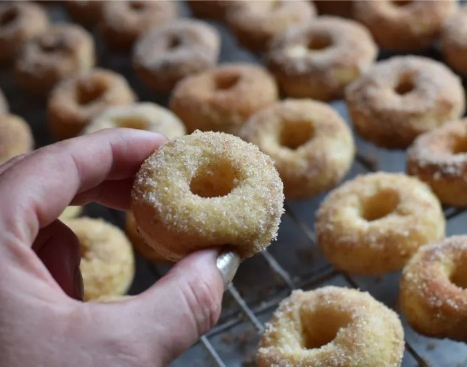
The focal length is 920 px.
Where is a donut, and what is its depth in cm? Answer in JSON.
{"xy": [207, 195], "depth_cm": 30.6}
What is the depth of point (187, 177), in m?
0.29
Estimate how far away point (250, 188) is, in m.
0.28
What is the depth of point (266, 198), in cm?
28.3
